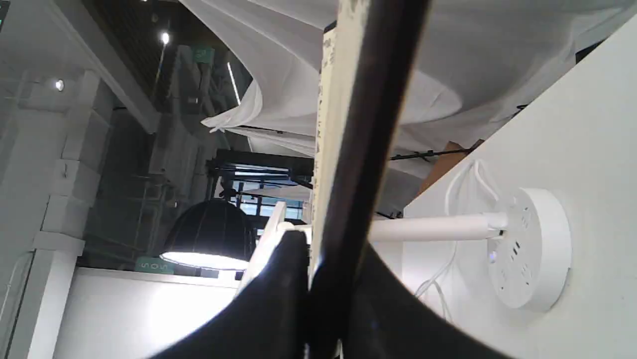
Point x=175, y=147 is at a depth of 215.0 in.
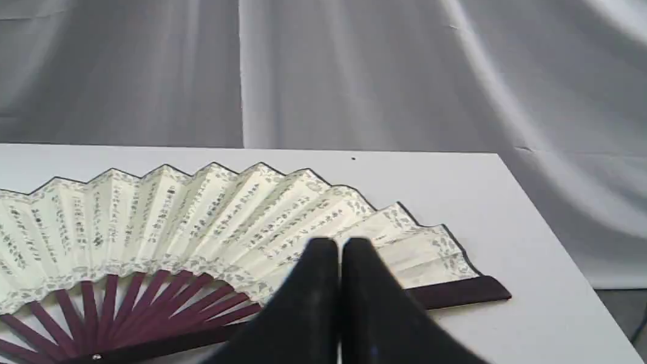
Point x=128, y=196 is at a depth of 22.9 in.
